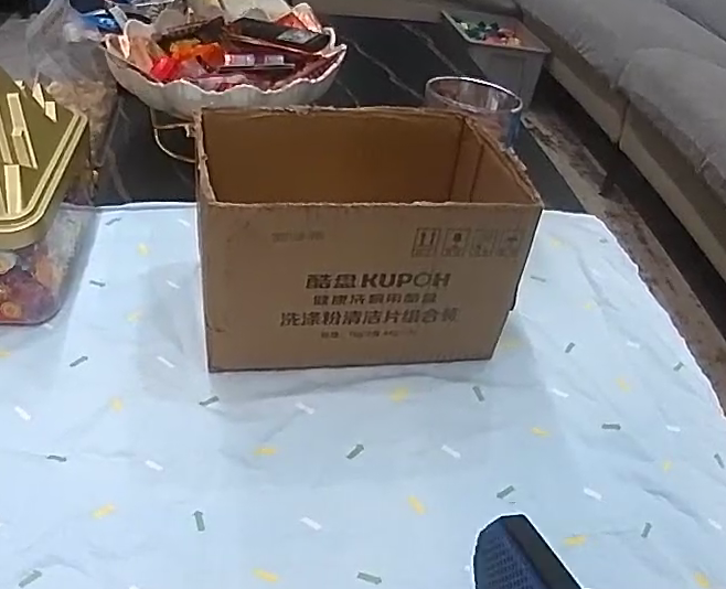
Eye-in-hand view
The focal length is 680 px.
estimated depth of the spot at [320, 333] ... 49.0 cm.
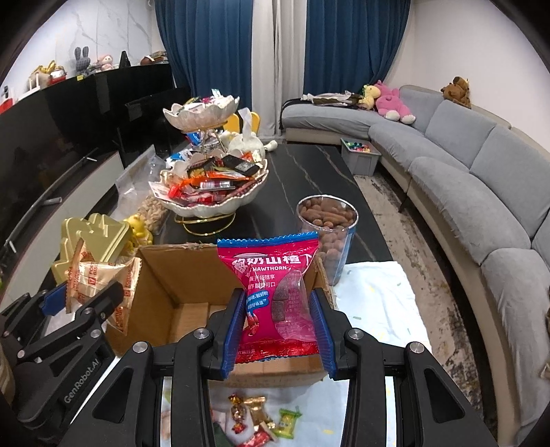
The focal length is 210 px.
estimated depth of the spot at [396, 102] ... 157.4 cm.
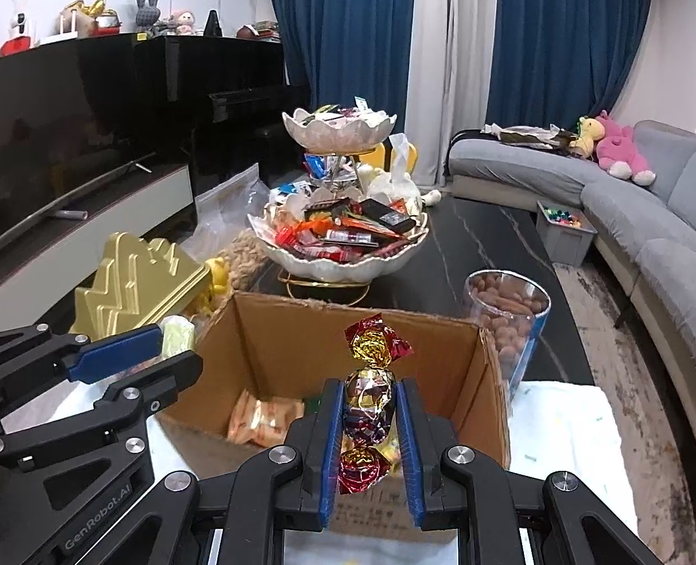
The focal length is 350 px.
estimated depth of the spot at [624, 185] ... 140.1 cm.
